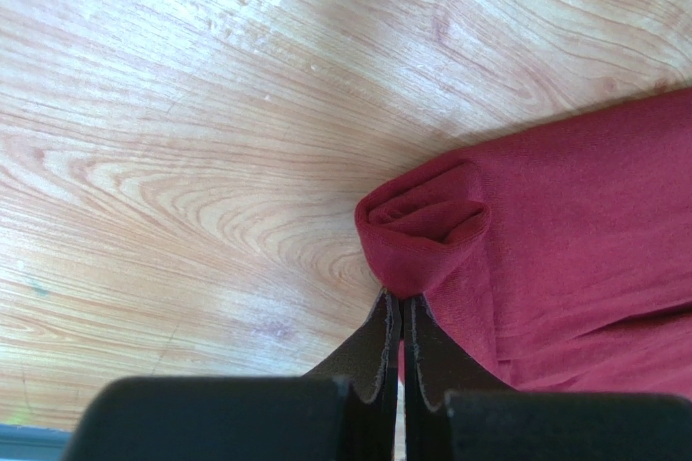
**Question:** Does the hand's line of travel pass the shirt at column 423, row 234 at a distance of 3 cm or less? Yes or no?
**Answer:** Yes.

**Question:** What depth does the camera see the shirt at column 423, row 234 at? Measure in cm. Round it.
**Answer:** 15 cm.

